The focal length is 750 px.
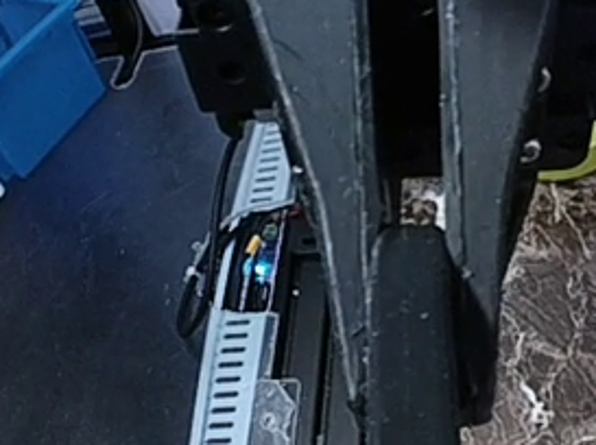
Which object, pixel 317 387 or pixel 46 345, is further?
pixel 46 345

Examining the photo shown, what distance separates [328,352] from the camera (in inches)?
18.82

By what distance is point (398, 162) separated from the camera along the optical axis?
172mm

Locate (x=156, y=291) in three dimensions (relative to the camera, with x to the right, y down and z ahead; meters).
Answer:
(-0.105, 0.051, 0.549)

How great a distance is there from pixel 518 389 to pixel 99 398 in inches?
10.97

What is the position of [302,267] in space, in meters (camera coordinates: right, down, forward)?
(0.003, 0.031, 0.525)

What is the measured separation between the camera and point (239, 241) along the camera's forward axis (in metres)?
0.56

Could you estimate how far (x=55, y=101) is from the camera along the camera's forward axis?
2.260 ft

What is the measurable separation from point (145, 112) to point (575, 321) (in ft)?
1.46

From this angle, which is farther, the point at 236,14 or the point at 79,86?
the point at 79,86

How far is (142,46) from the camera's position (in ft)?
2.52

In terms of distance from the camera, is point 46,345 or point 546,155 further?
point 46,345

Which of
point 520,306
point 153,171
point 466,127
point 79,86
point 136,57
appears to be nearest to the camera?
point 466,127

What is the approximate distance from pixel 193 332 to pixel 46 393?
0.13 metres

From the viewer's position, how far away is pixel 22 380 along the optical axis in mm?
532

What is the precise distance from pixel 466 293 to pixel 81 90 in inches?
25.90

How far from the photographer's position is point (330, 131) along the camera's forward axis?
0.12 meters

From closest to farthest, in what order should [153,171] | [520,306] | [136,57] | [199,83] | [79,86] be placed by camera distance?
[199,83] < [520,306] < [153,171] < [79,86] < [136,57]

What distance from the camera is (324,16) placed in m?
0.13

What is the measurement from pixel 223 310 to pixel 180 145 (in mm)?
191

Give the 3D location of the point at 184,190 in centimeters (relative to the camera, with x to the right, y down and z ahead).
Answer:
(-9.3, -2.5, 61.0)

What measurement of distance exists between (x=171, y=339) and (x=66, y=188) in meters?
0.22

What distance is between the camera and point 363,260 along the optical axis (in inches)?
4.50
